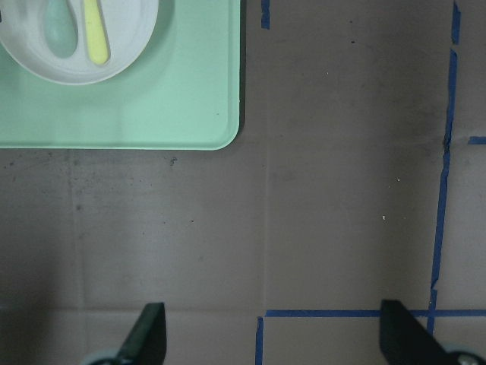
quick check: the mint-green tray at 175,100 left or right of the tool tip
left

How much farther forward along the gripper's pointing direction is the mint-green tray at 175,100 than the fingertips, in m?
0.293 m

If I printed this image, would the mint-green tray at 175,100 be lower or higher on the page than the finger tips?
higher

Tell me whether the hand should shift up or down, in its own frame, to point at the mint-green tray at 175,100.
up

